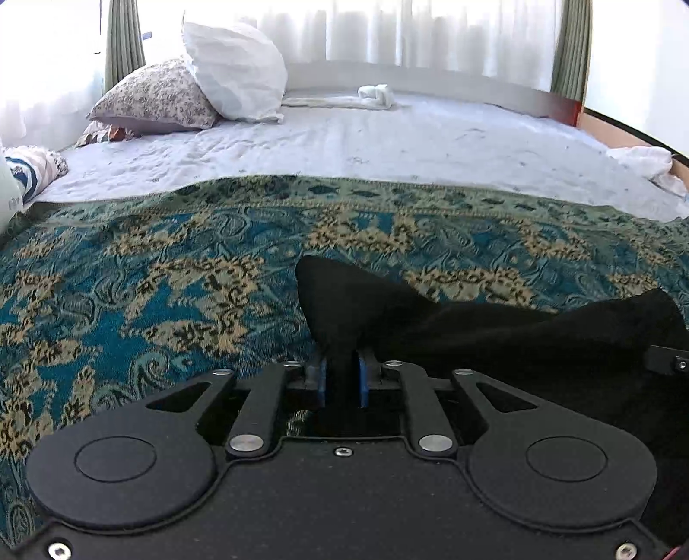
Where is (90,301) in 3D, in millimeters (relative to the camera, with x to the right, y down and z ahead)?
(-225, 21, 220)

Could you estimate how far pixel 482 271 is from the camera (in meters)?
0.267

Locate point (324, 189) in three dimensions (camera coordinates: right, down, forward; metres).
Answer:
(-0.024, -0.109, 0.379)

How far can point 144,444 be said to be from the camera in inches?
2.07

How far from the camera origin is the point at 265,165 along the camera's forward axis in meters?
0.467

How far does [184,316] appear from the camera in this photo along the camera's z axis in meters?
0.217

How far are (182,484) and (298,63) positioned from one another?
1.485 metres

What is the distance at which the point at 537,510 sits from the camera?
37 millimetres

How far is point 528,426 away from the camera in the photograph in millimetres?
60

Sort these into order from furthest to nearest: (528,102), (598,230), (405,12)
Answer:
(528,102)
(405,12)
(598,230)

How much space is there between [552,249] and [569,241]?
0.158 feet

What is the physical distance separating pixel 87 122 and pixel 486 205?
5.061 feet

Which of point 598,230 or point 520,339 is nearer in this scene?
point 520,339

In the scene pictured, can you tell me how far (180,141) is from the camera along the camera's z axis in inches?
24.78

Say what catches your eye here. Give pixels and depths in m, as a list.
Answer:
- white sheet [388,138]: 0.617 m
- rolled white towel [377,95]: 0.908 m
- black pants [496,341]: 0.162 m

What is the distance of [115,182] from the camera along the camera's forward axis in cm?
45.1

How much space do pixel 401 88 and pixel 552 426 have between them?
147.9 centimetres

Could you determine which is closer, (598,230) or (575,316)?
(575,316)
